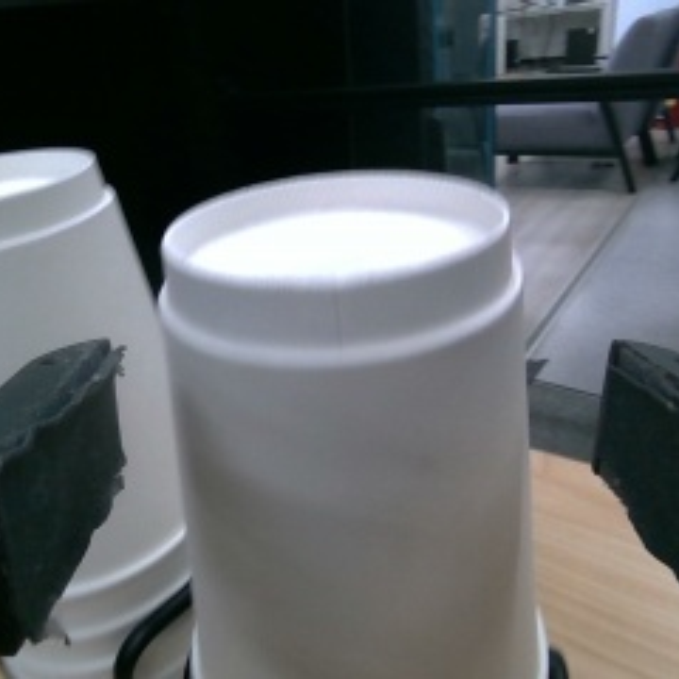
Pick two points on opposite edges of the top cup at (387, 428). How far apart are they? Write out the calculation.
Real size ≈ 6.3 cm
Edges: (179, 443), (527, 419)
Size in pixels = √((527 - 179)² + (443 - 419)²) = 349 px
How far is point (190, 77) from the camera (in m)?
1.25
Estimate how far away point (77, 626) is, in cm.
18.1
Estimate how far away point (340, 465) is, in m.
0.10
